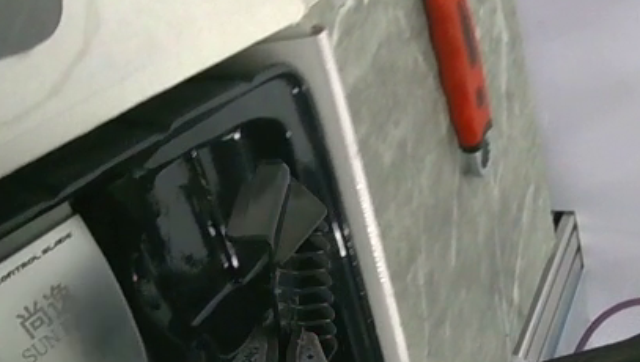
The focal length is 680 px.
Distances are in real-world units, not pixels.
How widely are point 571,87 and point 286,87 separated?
45.1cm

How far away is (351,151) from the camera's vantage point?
0.679 ft

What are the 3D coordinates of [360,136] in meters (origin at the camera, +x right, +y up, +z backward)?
(0.020, 0.021, -0.330)

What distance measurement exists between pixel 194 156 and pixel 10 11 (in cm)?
5.4

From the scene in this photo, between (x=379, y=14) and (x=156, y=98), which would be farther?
(x=379, y=14)

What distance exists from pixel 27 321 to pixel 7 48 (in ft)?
0.184

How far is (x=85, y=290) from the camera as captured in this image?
0.493 feet

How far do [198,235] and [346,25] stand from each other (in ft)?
0.591

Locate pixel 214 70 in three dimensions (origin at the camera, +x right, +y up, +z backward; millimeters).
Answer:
(-27, 28, -178)

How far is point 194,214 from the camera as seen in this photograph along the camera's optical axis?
0.164 m

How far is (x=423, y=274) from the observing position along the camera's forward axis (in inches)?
15.27

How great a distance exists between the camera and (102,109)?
13.3 cm

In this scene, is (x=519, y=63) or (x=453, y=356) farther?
(x=519, y=63)

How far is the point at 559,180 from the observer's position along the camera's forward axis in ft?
2.107

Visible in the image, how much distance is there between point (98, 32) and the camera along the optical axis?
0.135 m

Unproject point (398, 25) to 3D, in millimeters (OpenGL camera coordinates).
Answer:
(40, 78, -361)

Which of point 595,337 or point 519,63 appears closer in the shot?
point 519,63

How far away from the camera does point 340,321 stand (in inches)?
8.59

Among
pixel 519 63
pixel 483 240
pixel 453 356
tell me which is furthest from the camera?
pixel 519 63

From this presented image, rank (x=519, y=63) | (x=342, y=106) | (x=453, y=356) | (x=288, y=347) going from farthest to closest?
1. (x=519, y=63)
2. (x=453, y=356)
3. (x=342, y=106)
4. (x=288, y=347)

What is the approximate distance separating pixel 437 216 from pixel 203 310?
0.254 metres

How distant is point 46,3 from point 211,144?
53mm

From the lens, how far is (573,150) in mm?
615
